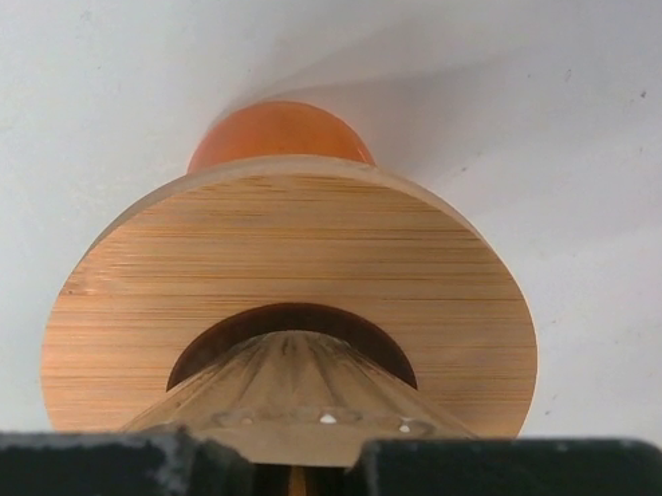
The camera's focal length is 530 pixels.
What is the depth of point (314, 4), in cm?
21.1
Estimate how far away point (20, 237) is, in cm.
25.5
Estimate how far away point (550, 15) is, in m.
0.217
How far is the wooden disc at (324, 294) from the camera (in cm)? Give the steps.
Real size ≈ 10.1 cm
Opposite edges: (62, 292), (522, 296)
Size in pixels = √((522 - 62)² + (296 - 292)²) = 460 px
Distance = focal length × real size / size in pixels = 530 × 10.1 / 460 = 11.6 cm
